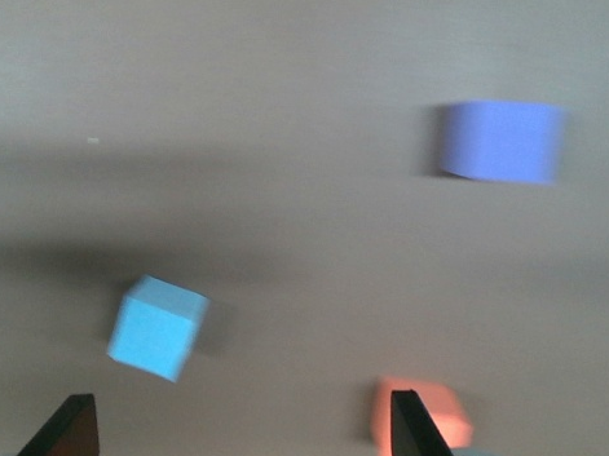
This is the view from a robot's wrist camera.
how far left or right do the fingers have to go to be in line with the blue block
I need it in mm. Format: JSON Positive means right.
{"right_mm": -84}
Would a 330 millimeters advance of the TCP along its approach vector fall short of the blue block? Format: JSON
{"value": false}
